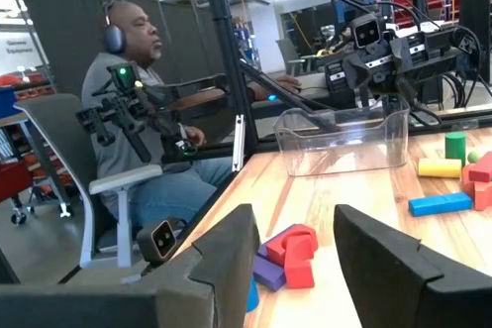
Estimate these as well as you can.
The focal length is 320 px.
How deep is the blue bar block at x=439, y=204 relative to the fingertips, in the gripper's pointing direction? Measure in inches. 11.5 inches in the pointing direction.
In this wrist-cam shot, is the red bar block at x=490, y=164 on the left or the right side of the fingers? My answer: right.
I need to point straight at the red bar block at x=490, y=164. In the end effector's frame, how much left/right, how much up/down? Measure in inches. The gripper should go 11.6 inches to the right and 3.9 inches down.
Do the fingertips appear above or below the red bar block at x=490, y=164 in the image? In the image, the fingertips are below the red bar block at x=490, y=164.
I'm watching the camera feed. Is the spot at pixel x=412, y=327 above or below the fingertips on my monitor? In the image, the spot at pixel x=412, y=327 is below the fingertips.
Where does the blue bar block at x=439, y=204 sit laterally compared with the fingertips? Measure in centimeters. Should be 22.0 centimeters to the right.
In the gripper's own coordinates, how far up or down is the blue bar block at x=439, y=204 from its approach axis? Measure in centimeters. You'd move 14.7 centimeters down.
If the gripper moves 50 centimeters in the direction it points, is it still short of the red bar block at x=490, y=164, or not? no
